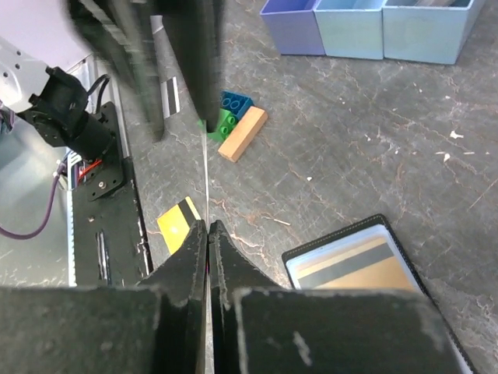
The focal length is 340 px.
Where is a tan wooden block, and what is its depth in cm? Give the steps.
Pixel: (233, 147)
Endpoints: (225, 157), (261, 109)
Span in the image = √((261 − 225)² + (157 − 109)²) = 60 px
Physical span ≈ 7.7 cm
Depth = focal length × physical span / span in the image = 340 × 7.7 / 60 = 43.6 cm
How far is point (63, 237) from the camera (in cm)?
51.1
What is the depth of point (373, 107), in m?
0.37
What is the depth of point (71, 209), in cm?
53.1
